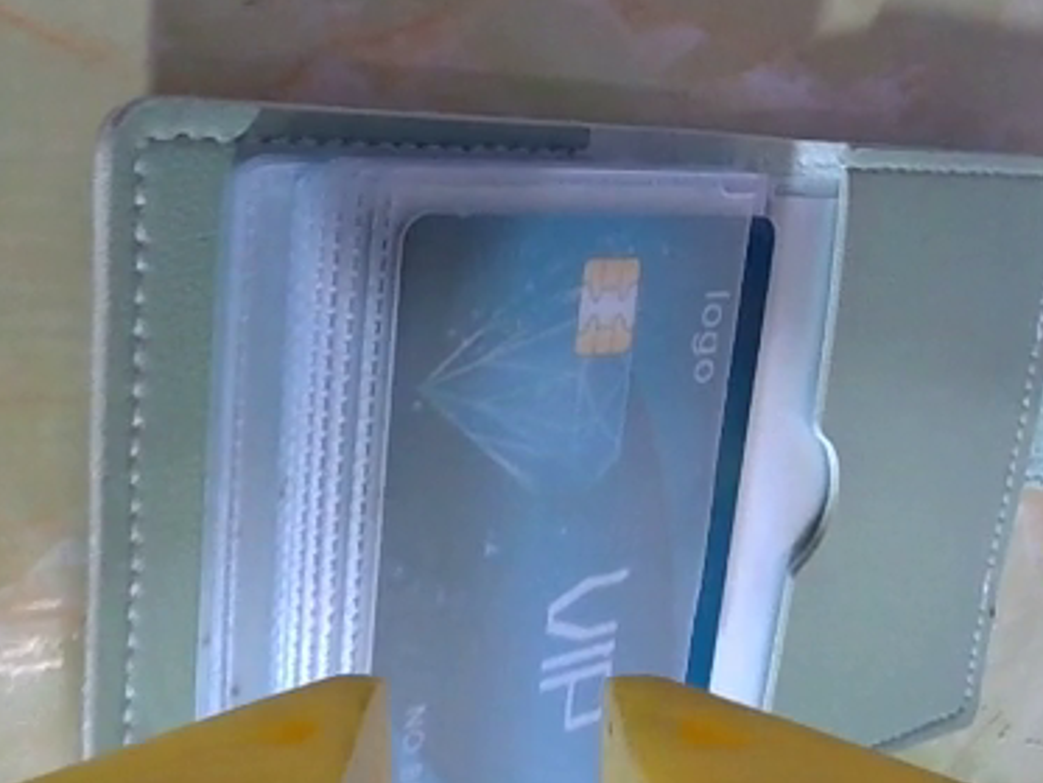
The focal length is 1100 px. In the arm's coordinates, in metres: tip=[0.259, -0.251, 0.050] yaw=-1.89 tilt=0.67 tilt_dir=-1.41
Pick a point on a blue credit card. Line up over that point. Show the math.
Blue credit card: at (552, 487)
Spot straight below the gripper: (366, 564)
Gap right in the image ≈ 0.023 m
Gap up in the image ≈ 0.004 m
Image right, in the arm's axes = (cos(yaw), sin(yaw)) = (cos(-1.89), sin(-1.89)) = (-0.314, -0.949)
Image up, in the arm's axes = (-sin(yaw), cos(yaw)) = (0.949, -0.314)
Move = gap right * image right + gap up * image up = 0.023 * (-0.314, -0.949) + 0.004 * (0.949, -0.314) = (-0.003, -0.023) m
New position = tip + move = (0.259, -0.251) + (-0.003, -0.023) = (0.256, -0.274) m
Distance to move = sqrt((-0.003)^2 + (-0.023)^2) = 0.023 m
Lined up before the move (within 0.02 m)? 0.023 >= 0.02, so no
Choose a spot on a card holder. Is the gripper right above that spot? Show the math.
Card holder: at (943, 432)
Spot straight below the gripper: (366, 564)
Gap right in the image ≈ 0.110 m
Gap up in the image ≈ -0.007 m (as if seen from straight overhead; perspective puts the point's pixel above the landing spot)
Image right, in the arm's axes = (cos(yaw), sin(yaw)) = (cos(-1.89), sin(-1.89)) = (-0.314, -0.949)
Image up, in the arm's axes = (-sin(yaw), cos(yaw)) = (0.949, -0.314)
Move = gap right * image right + gap up * image up = 0.110 * (-0.314, -0.949) + (-0.007) * (0.949, -0.314) = (-0.041, -0.102) m
New position = tip + move = (0.259, -0.251) + (-0.041, -0.102) = (0.218, -0.353) m
Distance to move = sqrt((-0.041)^2 + (-0.102)^2) = 0.110 m
Lined up (within 0.02 m)? 0.110 >= 0.02, so no
